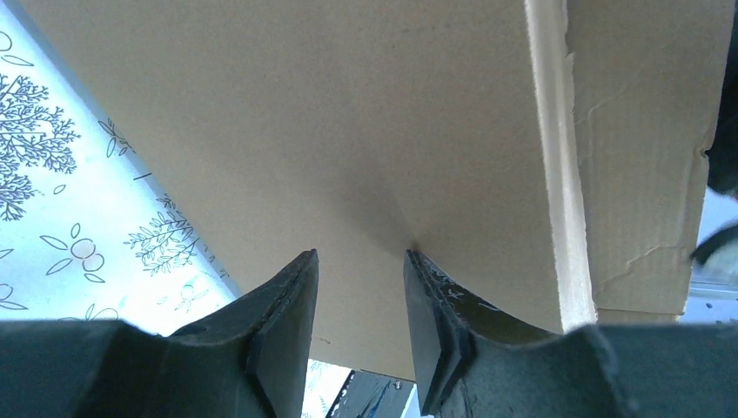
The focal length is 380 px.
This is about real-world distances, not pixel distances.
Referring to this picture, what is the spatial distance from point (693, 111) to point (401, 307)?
13.7 cm

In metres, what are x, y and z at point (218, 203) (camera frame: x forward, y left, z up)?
(0.177, 0.072, 0.005)

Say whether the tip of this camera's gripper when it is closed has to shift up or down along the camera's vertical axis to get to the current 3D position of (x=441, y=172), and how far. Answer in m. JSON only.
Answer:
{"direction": "up", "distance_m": 0.031}

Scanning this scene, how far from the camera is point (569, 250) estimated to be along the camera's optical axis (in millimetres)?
128

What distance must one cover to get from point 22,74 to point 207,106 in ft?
0.292

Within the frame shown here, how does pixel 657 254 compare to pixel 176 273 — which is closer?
pixel 657 254

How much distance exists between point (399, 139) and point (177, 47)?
0.269 feet

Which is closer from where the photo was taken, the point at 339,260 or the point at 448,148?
the point at 448,148

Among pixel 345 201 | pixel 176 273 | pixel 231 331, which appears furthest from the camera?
pixel 176 273

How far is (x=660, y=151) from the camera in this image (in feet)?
0.485

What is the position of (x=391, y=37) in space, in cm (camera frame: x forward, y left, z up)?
(9.6, -0.5, 4.5)

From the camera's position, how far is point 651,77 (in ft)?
0.437

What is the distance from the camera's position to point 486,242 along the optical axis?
0.417 ft

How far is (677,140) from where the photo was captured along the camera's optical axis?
0.145 meters

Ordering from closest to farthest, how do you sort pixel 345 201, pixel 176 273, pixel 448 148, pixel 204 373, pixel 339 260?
pixel 204 373 < pixel 448 148 < pixel 345 201 < pixel 339 260 < pixel 176 273

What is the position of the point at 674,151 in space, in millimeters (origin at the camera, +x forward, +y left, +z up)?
(147, -121, 25)

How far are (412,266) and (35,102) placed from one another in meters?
0.173

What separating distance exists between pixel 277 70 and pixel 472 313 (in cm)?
9.0

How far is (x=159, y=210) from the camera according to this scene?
0.665 feet

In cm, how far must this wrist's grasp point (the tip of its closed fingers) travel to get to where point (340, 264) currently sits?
1.9

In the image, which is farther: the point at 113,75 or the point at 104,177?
the point at 104,177

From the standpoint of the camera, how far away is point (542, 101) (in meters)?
0.095

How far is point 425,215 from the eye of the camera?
0.424 ft

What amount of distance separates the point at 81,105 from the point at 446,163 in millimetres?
171

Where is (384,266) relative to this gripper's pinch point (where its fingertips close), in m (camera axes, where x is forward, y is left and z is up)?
(0.005, -0.008, -0.003)

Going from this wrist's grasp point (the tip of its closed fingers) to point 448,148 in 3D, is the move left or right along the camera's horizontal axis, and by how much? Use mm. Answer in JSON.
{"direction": "right", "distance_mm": 25}

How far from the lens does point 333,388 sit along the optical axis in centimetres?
33.0
